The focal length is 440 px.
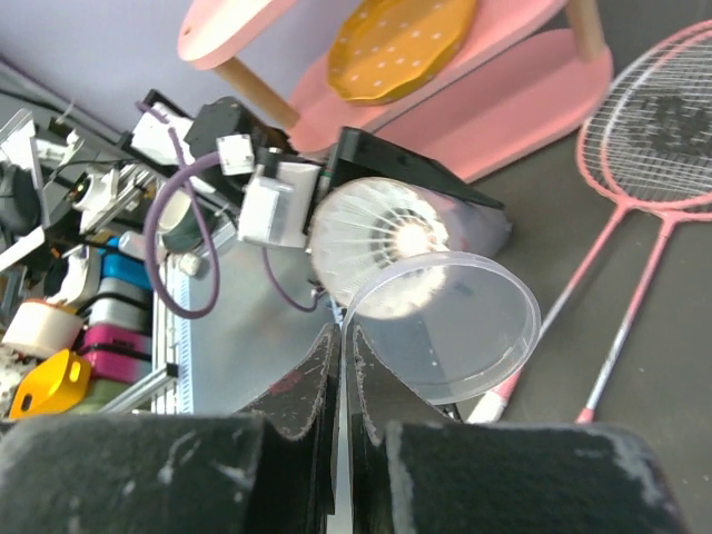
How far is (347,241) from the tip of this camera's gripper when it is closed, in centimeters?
8.1

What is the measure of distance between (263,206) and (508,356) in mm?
167

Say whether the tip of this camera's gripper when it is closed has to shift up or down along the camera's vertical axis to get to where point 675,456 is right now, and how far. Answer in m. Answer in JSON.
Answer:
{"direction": "down", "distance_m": 0.146}

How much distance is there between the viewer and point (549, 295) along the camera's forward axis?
19.72 inches

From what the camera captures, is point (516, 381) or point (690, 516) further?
point (516, 381)

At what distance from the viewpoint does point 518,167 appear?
1.911 ft

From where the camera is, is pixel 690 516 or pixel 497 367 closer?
pixel 497 367

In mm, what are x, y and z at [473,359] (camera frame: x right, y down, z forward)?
(42, 32, 157)

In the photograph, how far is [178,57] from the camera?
2.188ft

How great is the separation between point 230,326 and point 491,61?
62.5 centimetres

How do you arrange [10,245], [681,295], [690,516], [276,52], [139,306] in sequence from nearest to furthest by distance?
[690,516], [681,295], [10,245], [276,52], [139,306]

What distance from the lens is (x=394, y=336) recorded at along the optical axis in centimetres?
16.3

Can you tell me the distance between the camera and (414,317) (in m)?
0.165

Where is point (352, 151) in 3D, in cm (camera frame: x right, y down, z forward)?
(-0.2, -7.9, 28.8)

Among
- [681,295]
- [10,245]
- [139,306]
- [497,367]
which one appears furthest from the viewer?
[139,306]

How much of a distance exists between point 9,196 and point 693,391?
83.3 cm

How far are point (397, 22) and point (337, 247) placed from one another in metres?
0.410

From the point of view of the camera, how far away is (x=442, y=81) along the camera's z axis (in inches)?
18.17

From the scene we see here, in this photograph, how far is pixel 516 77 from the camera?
1.984 ft

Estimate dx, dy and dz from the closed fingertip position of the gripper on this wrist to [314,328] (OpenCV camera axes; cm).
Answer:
(-6.2, 7.2, 54.2)

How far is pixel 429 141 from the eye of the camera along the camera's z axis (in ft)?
2.158

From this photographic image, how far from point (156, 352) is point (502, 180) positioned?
76.7 cm

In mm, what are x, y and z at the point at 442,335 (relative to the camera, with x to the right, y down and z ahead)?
(32, 24, 162)

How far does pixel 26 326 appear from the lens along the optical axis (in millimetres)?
1823

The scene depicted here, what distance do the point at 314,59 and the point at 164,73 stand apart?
0.790 ft

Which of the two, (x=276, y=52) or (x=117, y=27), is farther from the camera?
(x=276, y=52)

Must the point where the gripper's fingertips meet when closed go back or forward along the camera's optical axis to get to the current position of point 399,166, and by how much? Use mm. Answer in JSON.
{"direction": "forward", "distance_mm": 155}
